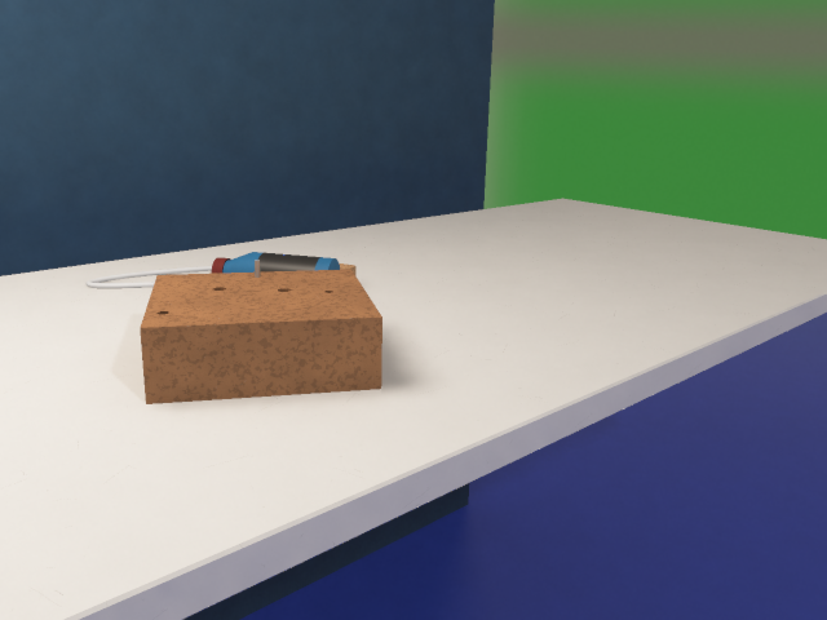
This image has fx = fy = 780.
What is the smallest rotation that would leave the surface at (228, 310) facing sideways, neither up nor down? approximately 90 deg
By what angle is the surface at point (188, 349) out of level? approximately 90 deg
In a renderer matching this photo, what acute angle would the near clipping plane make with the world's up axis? approximately 17 deg
